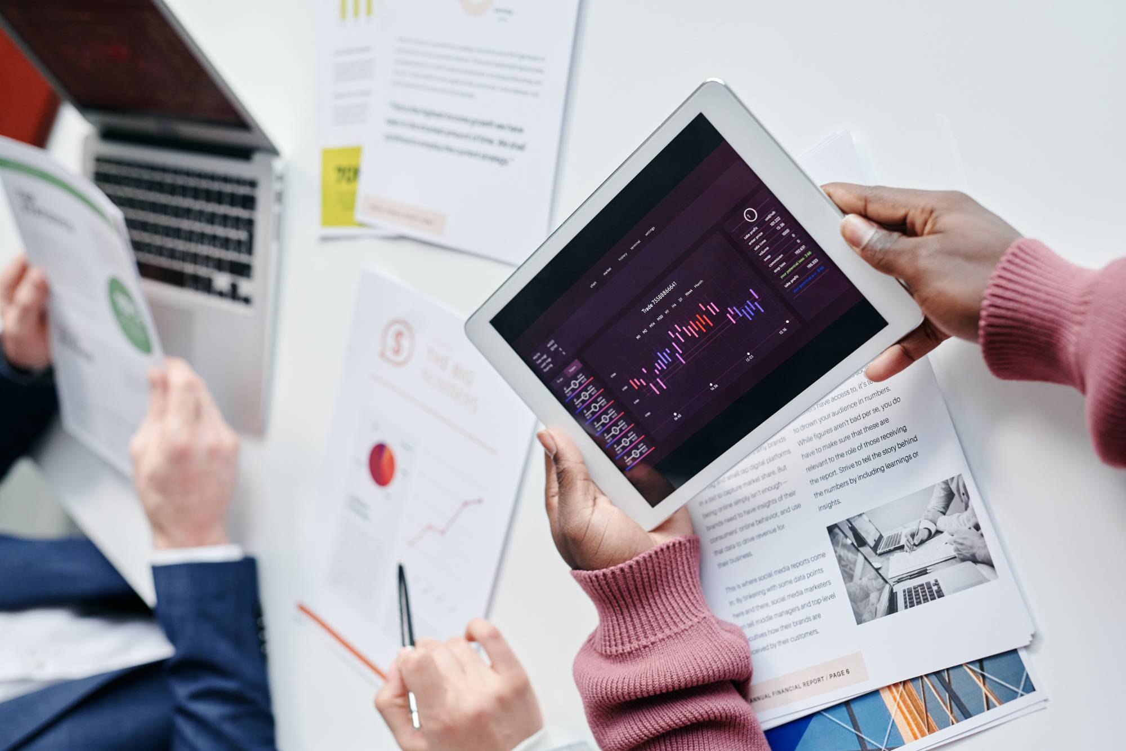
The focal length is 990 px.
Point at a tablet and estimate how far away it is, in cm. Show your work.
Location: (689, 307)
Endpoints: (554, 429), (817, 189)
Apparent size = √((817 − 554)² + (429 − 189)²) = 356 px
Actual size ≈ 20.1 cm
Depth = focal length × actual size / apparent size = 990 × 20.1 / 356 = 55.9 cm
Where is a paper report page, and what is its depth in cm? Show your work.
Location: (413, 477)
Endpoints: (379, 673), (430, 301)
Apparent size = √((430 − 379)² + (673 − 301)²) = 375 px
Actual size ≈ 28.4 cm
Depth = focal length × actual size / apparent size = 990 × 28.4 / 375 = 75.0 cm
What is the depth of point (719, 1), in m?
0.63
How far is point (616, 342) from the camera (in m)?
0.58
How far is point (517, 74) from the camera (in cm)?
70.1
